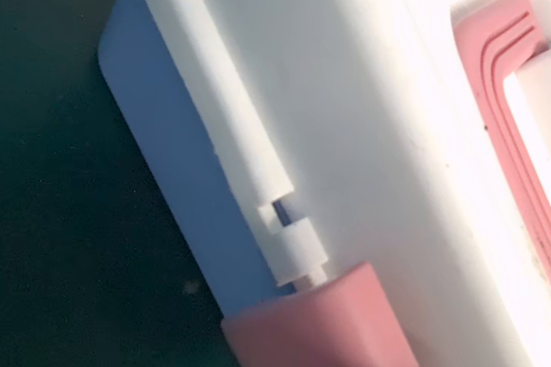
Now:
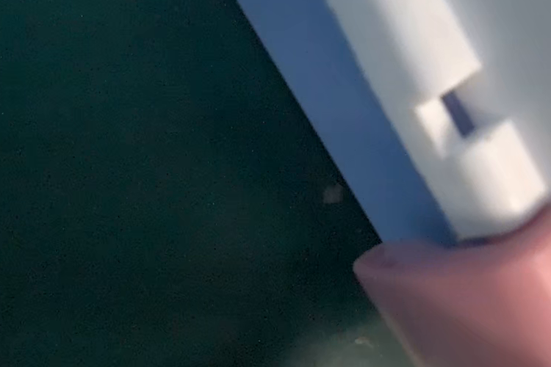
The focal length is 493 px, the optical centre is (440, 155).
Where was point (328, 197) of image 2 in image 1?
[188, 289]
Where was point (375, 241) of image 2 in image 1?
[220, 317]
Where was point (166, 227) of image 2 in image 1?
[49, 297]
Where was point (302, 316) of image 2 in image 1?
out of view
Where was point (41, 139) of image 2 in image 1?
out of view
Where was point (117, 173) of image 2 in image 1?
[16, 252]
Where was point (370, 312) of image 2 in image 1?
out of view
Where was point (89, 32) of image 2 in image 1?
[15, 147]
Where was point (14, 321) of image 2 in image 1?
out of view
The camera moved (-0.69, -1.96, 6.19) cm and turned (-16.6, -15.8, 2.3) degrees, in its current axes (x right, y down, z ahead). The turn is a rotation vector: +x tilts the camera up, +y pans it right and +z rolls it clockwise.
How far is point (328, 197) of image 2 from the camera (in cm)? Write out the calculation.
In image 1: (188, 289)
Lens distortion: small, but non-square pixels can throw off triangulation
Depth ≈ 13.0 cm
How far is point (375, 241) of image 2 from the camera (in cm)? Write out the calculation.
In image 1: (220, 317)
Lens distortion: small, but non-square pixels can throw off triangulation
Depth ≈ 13.6 cm
